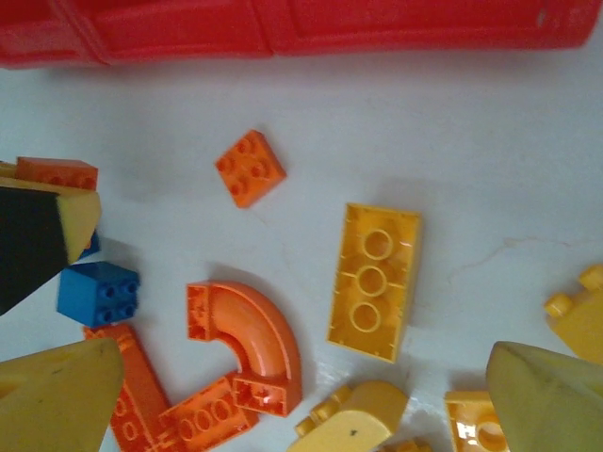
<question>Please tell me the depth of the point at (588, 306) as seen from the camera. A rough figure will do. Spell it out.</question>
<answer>Five inches.</answer>
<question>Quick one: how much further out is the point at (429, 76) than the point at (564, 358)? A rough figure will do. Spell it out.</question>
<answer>Three inches.</answer>
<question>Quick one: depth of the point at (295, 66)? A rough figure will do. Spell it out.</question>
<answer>Eight inches.</answer>
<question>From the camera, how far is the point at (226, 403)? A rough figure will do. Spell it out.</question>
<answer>Eight inches.</answer>
